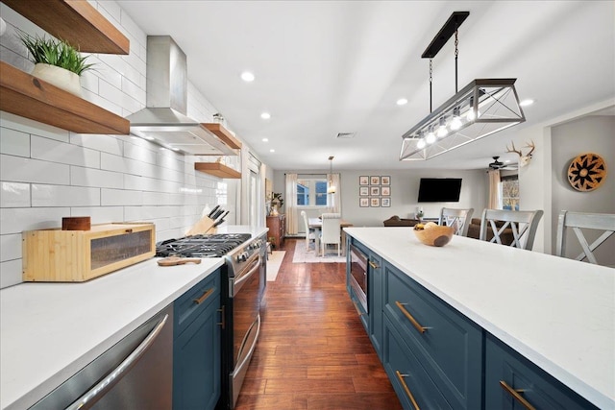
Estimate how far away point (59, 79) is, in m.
0.802
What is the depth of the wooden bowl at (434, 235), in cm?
155.1
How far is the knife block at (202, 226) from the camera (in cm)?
205.7
